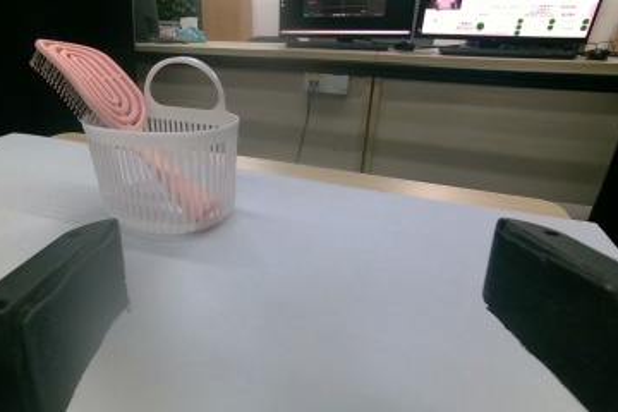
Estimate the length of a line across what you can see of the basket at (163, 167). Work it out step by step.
Physical size ≈ 12.6 cm
Opposite edges: (95, 168), (238, 129)
Apparent size = √((238 - 95)² + (168 - 129)²) = 148 px
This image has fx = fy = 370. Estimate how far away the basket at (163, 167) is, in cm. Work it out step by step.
Depth = focal length × physical size / apparent size = 370 × 12.6 / 148 = 31.5 cm
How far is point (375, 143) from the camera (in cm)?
151.9
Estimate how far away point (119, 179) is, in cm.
31.0
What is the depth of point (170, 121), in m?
0.373
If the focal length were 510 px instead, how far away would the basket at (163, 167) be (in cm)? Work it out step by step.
Depth = focal length × physical size / apparent size = 510 × 12.6 / 148 = 43.4 cm
